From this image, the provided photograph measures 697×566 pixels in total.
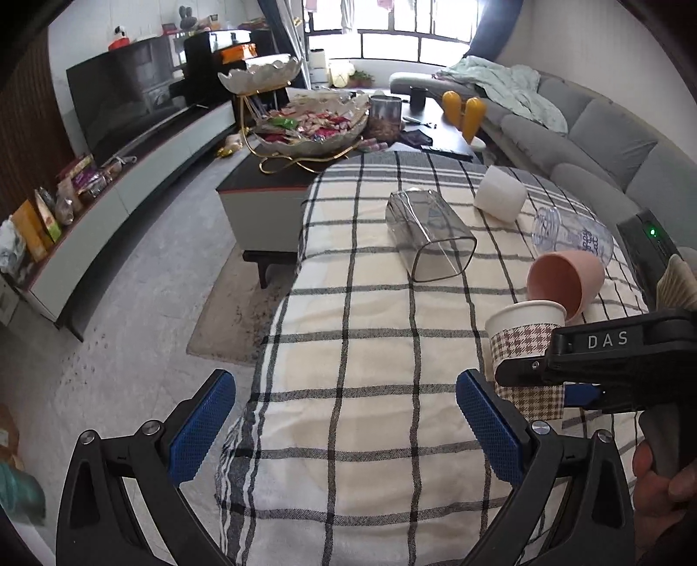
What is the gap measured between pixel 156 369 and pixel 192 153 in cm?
145.6

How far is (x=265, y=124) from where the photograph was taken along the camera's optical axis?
1.801 ft

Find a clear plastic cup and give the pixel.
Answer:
[571,235]

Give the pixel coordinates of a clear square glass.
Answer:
[428, 237]

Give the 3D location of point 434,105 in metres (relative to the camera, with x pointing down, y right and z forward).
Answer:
(-1.018, 0.473, 1.104)

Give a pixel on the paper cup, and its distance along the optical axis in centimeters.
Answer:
(525, 343), 15.2 centimeters

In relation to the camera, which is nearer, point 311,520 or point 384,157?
point 311,520

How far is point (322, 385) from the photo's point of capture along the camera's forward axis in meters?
0.20

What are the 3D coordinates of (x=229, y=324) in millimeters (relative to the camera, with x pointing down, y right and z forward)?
(91, -378, 812)

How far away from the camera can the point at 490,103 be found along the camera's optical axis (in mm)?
1412

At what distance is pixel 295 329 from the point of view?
23.5 centimetres

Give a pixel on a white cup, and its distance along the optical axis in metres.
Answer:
[501,200], 0.295 metres

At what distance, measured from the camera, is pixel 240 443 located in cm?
17.9

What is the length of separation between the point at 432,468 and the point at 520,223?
1.152ft

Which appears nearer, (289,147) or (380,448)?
(380,448)

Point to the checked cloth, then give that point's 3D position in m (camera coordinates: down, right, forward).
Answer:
[369, 348], at (0.044, 0.020, 0.223)

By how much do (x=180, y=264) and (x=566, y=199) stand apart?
1.33m

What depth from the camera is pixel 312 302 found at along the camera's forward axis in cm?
25.2

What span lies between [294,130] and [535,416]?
0.67 meters

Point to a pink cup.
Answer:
[566,282]

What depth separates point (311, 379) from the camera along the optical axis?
0.21 m

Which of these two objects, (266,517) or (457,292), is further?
(457,292)

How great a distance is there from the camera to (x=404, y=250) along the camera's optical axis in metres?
0.27
